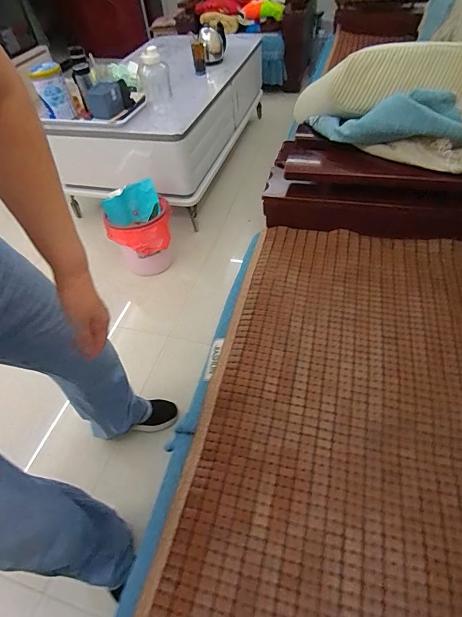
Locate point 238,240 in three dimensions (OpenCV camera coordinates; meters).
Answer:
(0.044, -0.375, 1.981)

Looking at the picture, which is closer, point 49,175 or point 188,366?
point 49,175

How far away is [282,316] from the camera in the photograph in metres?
0.896

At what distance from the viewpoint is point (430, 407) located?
72.1cm

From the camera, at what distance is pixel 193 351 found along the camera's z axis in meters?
1.419

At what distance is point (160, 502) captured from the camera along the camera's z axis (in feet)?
2.253

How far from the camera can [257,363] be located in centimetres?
80.7

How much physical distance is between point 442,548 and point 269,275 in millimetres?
680

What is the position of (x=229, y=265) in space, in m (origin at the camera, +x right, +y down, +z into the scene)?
(-0.006, -0.224, 1.884)

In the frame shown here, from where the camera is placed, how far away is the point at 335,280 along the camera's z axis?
97.4 centimetres

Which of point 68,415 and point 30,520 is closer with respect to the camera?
point 30,520

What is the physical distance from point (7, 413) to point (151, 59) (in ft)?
5.042

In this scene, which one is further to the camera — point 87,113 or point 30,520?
point 87,113

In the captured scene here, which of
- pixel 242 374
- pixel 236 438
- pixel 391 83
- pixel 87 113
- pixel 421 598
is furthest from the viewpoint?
pixel 87 113

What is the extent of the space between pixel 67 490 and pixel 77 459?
0.498 m

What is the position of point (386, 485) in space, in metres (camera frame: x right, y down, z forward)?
(0.277, 0.316, 0.642)

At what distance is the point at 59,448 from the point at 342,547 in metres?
1.005

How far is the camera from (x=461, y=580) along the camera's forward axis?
53.7 centimetres

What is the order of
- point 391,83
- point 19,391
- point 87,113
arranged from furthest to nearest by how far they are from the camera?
point 87,113, point 19,391, point 391,83

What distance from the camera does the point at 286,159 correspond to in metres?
1.222

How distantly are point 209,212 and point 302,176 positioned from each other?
3.505 feet

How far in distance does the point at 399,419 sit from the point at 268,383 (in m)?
0.268

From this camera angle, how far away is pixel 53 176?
390mm
